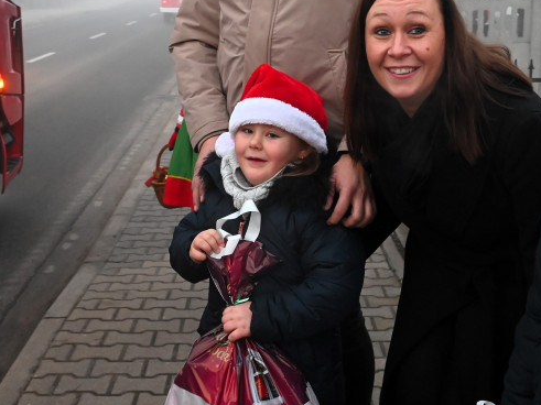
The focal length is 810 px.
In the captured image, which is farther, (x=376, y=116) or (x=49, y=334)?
(x=49, y=334)

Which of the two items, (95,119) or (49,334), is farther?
(95,119)

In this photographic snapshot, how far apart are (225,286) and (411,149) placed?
605mm

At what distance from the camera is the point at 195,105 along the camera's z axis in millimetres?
2578

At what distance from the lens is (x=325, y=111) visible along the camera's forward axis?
2397mm

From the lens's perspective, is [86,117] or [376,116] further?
[86,117]

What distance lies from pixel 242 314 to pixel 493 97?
83cm

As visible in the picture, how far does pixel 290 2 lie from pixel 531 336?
1138 mm

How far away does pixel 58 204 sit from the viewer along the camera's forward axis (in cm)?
665

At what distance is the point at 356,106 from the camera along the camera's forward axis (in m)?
2.11

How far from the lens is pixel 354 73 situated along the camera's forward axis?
2080mm

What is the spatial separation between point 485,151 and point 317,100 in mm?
477

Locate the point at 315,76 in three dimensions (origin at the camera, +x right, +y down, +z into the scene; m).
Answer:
(0.13, -0.38, 2.39)

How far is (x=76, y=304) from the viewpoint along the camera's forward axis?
4430 mm

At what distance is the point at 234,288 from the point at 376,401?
146 cm

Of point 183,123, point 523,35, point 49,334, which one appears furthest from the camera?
point 523,35

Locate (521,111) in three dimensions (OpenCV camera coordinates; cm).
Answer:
(61, -22, 195)

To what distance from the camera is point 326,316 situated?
2.08 m

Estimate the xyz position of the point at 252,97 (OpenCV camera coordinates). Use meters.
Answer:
(-0.05, -0.28, 2.13)

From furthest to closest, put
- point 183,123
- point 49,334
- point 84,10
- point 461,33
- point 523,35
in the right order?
point 84,10 → point 523,35 → point 49,334 → point 183,123 → point 461,33

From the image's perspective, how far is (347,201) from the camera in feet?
6.93

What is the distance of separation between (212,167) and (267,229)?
286 millimetres

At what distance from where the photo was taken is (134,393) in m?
3.44
